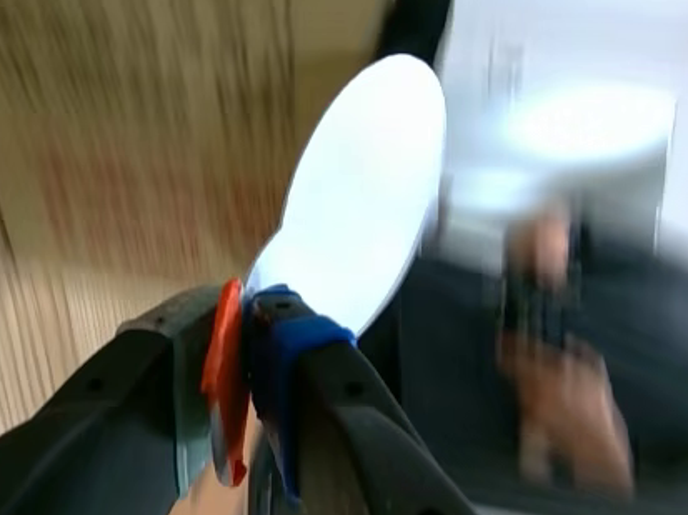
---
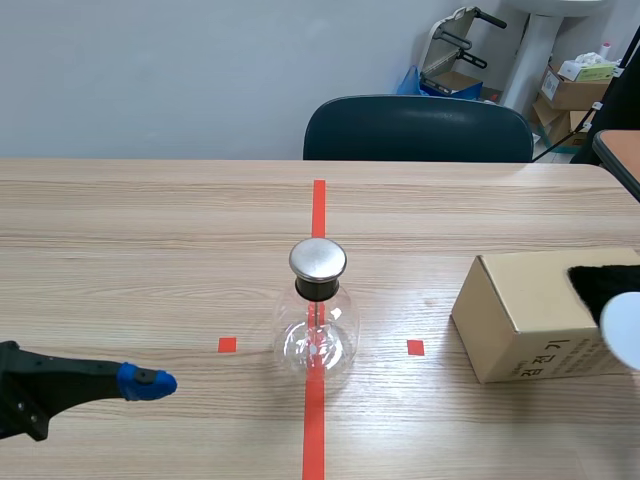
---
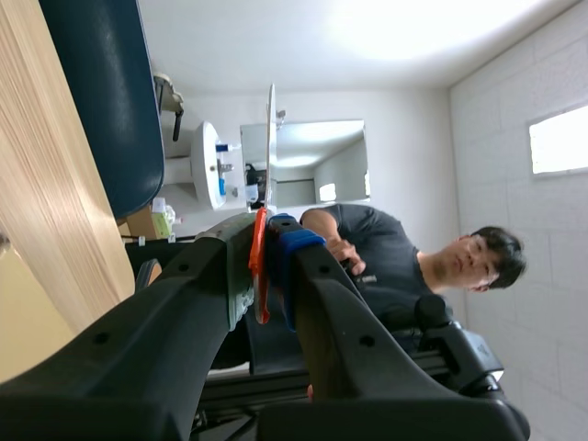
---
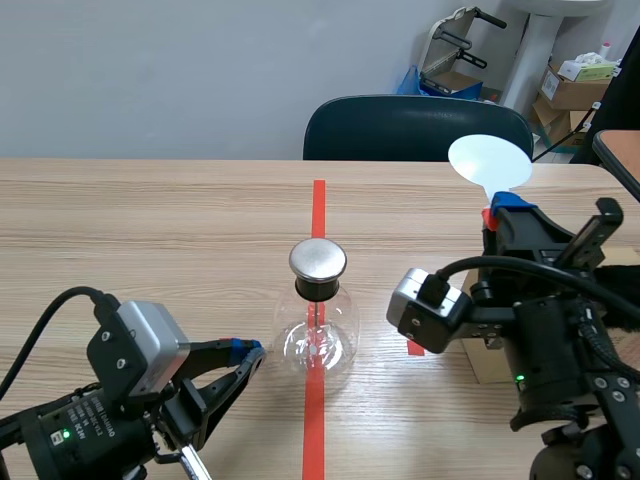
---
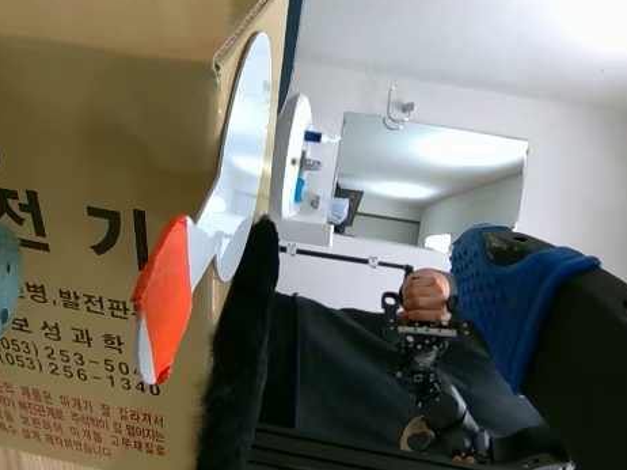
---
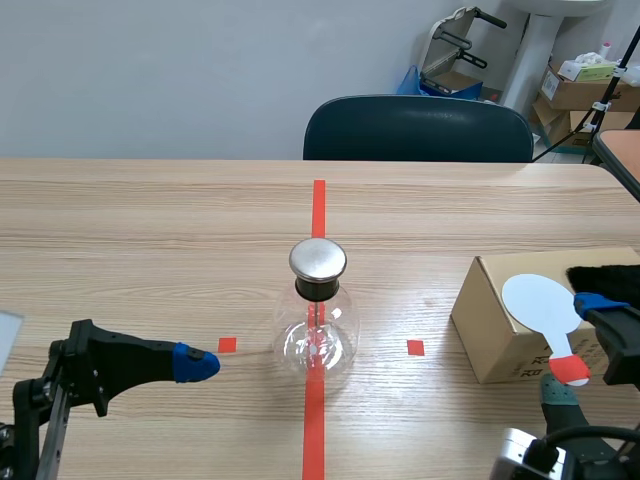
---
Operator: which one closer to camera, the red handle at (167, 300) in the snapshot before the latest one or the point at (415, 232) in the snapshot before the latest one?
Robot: red handle at (167, 300) in the snapshot before the latest one
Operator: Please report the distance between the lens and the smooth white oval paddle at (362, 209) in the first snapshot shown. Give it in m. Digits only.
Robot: 0.17
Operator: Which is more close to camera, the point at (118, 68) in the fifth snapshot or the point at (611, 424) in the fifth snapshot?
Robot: point at (611, 424) in the fifth snapshot
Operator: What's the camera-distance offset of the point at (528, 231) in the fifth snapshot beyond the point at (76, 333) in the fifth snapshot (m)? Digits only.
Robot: 2.56
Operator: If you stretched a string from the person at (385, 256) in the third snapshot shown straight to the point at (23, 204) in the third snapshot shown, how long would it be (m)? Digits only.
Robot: 1.00
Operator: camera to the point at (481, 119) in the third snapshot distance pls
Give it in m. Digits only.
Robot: 2.48
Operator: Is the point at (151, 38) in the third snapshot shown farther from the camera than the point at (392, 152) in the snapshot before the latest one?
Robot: No.
